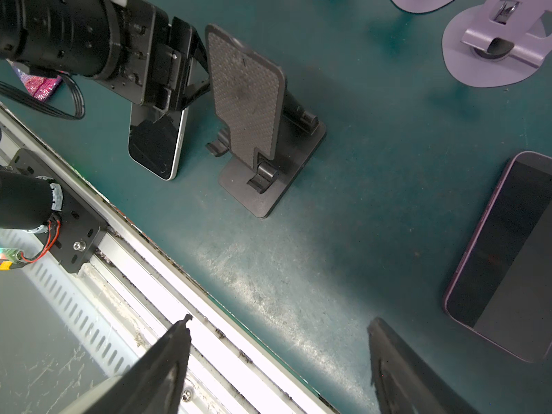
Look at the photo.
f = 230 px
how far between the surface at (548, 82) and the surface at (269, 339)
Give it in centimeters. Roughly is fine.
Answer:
34
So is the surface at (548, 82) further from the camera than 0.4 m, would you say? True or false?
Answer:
False.
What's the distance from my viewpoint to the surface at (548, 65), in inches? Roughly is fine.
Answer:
8
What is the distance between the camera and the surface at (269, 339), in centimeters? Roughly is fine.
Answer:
23
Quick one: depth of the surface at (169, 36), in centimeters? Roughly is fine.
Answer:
18
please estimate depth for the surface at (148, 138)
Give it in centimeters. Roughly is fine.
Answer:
27
